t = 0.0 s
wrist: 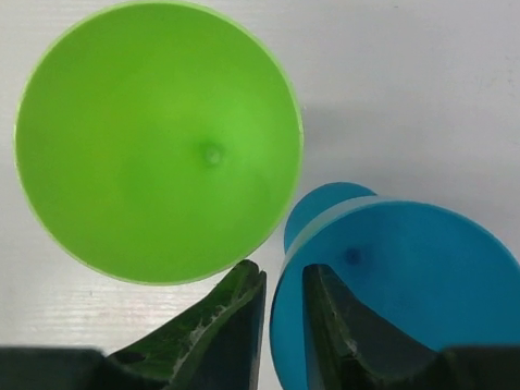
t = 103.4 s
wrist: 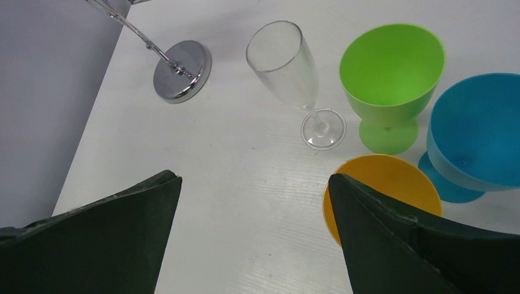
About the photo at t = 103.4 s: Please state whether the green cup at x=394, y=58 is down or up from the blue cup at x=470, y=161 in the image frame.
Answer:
up
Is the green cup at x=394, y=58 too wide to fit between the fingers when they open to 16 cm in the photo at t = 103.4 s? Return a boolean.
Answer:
false
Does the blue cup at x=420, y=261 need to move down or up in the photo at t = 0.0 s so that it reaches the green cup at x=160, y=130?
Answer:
up
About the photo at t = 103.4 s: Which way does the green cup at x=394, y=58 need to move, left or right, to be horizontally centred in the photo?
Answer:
left
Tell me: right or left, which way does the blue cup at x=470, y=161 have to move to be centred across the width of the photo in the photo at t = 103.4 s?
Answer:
left
